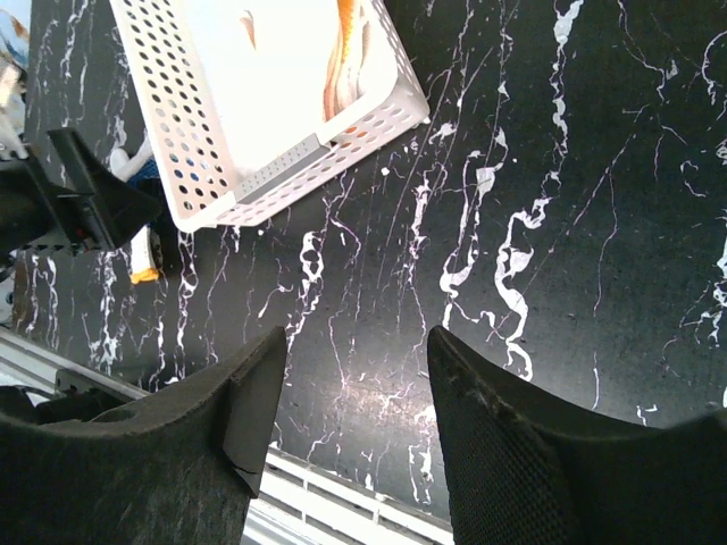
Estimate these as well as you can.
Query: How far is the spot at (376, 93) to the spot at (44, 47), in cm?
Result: 60.4 cm
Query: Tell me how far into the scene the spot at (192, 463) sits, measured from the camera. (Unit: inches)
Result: 2.7 in
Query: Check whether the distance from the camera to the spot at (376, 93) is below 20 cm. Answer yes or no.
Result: No
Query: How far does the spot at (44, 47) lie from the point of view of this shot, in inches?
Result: 24.0 in
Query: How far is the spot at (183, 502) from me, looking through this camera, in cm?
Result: 6.6 cm
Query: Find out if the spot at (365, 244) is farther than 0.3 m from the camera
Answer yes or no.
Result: Yes
